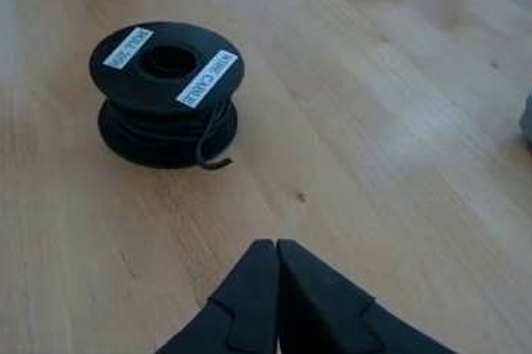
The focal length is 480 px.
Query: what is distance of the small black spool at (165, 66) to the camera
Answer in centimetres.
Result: From the viewpoint of this photo, the small black spool at (165, 66) is 21.2cm away.
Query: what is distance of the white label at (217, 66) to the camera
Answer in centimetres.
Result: From the viewpoint of this photo, the white label at (217, 66) is 21.0cm away.
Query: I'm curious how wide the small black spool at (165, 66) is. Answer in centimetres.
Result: Width-wise, the small black spool at (165, 66) comes in at 5.1cm.
